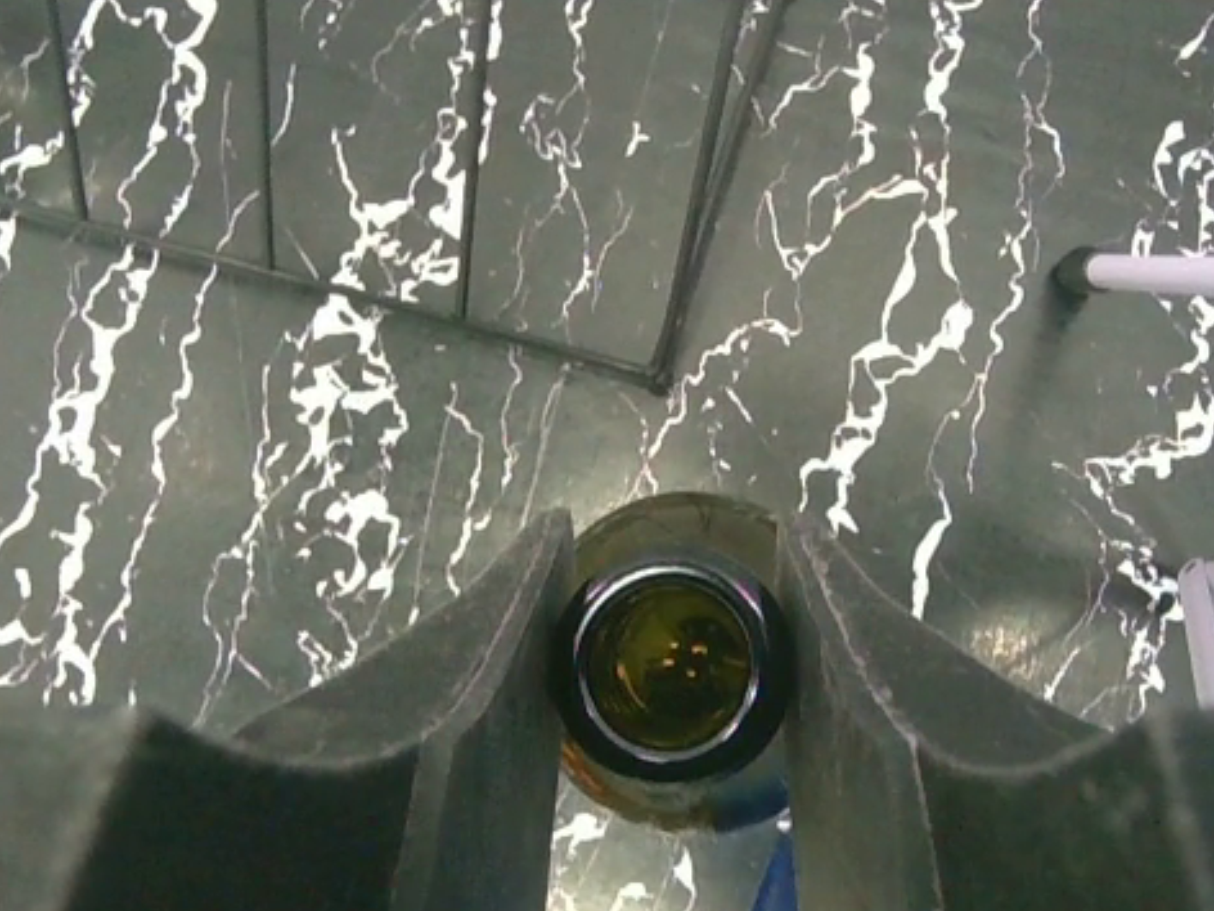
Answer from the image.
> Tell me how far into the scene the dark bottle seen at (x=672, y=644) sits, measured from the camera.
0.119 m.
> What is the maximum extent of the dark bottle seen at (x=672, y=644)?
0.044 m.
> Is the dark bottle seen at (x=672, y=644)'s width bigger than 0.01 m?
Yes.
